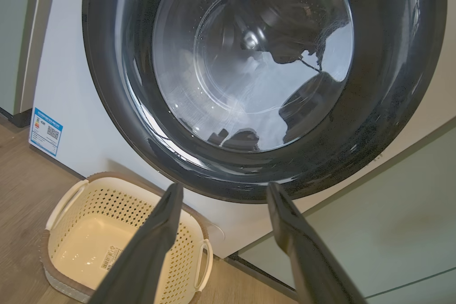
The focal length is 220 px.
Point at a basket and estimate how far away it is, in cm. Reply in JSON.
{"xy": [74, 196], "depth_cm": 40.4}
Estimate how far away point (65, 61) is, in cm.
37.9
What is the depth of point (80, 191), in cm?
41.4
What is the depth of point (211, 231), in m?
0.57
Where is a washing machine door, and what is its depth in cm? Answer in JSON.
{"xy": [387, 111], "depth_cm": 30.0}
